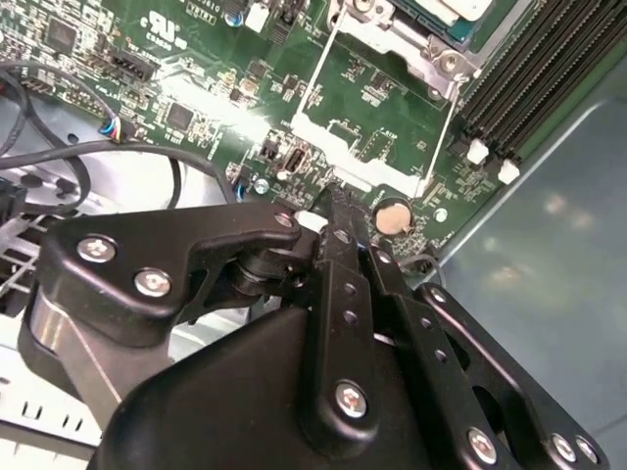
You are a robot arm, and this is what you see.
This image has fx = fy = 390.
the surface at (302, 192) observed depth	21 cm
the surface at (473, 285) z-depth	20 cm
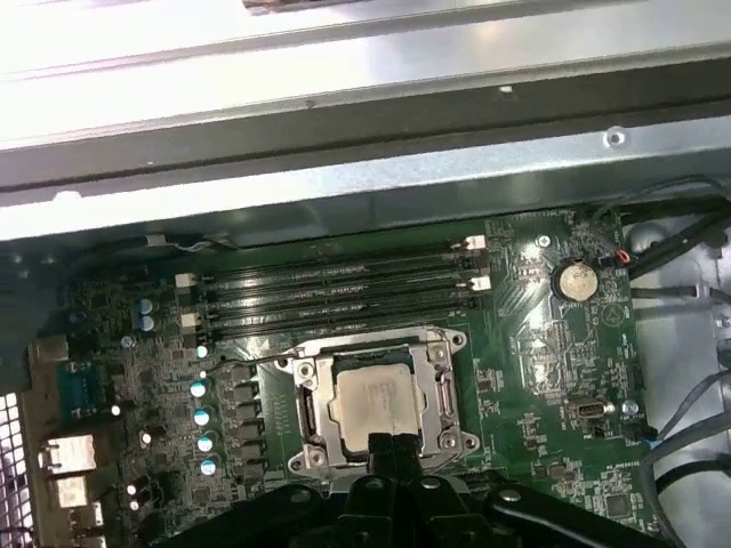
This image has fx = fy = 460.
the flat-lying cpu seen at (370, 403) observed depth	23 cm
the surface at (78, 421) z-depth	23 cm
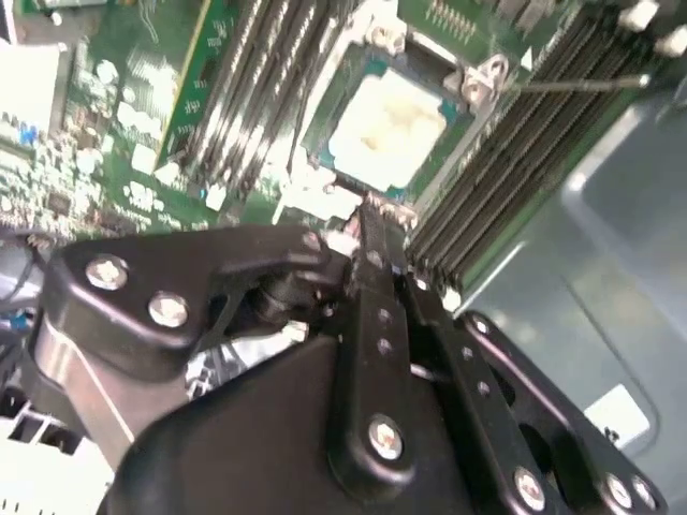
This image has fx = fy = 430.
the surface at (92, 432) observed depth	7 cm
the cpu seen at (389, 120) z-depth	19 cm
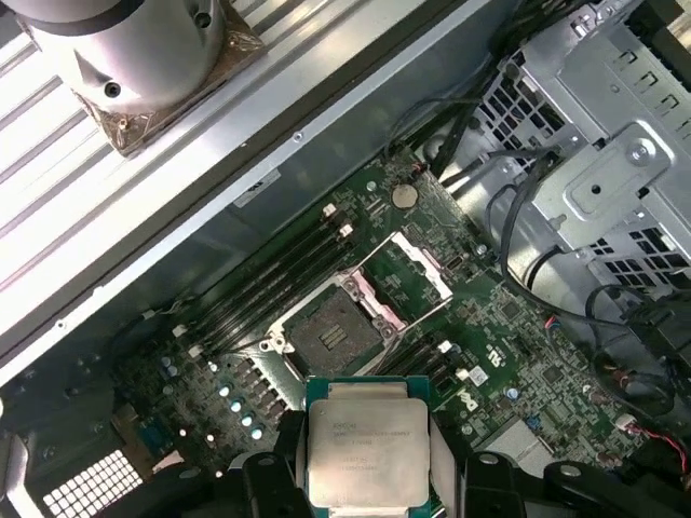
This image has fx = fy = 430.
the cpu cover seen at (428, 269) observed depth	29 cm
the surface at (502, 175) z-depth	36 cm
